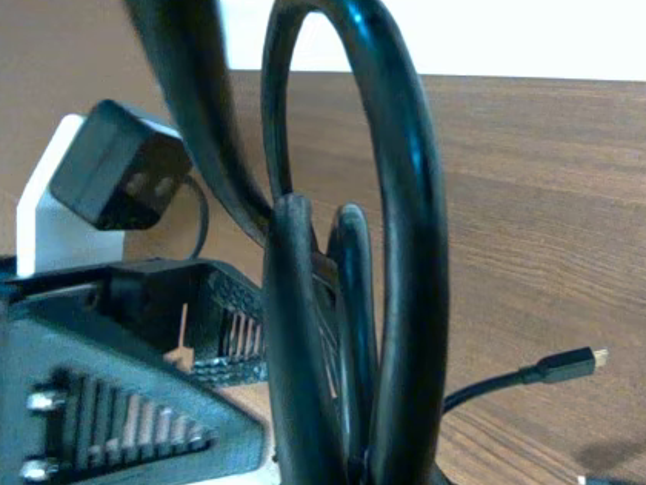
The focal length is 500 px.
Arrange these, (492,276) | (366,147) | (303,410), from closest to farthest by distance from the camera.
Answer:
(303,410), (492,276), (366,147)

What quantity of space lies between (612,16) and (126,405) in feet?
1.721

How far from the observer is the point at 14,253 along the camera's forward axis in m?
0.888

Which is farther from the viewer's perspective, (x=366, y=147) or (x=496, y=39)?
(x=366, y=147)

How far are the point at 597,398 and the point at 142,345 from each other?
1.211 feet

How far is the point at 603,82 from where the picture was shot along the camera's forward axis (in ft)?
1.712

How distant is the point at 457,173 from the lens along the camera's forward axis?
1.876 ft

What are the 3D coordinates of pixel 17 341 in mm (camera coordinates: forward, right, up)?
(143, -83, -27)

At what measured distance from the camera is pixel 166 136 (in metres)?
0.191

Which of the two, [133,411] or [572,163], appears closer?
[133,411]

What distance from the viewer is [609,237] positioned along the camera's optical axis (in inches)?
17.24

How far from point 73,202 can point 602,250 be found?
0.427 metres

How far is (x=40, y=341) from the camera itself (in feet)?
0.471

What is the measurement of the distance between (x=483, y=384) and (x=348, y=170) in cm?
34.8

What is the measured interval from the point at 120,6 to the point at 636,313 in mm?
943

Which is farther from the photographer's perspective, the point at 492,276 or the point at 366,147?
the point at 366,147

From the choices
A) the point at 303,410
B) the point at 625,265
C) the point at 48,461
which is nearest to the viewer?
the point at 303,410

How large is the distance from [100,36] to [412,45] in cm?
57.5

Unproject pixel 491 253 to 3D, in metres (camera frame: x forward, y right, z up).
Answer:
(0.498, 0.173, -0.011)

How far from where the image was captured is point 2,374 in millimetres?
143

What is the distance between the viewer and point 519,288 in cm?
46.4

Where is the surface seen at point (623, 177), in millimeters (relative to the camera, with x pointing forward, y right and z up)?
(458, 290, 62)

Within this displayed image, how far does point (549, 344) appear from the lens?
0.423 meters
